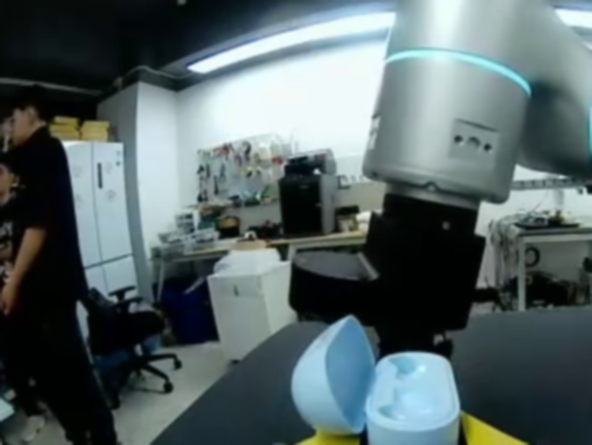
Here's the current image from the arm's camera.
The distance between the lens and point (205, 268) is 3.61m.
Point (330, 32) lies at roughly 2.80m from the camera.
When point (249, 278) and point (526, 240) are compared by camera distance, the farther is point (249, 278).
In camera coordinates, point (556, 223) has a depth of 1.82m.
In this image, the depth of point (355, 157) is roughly 3.11m.
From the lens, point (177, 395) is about 2.07m away.
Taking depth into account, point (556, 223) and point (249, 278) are 1.93m apart.
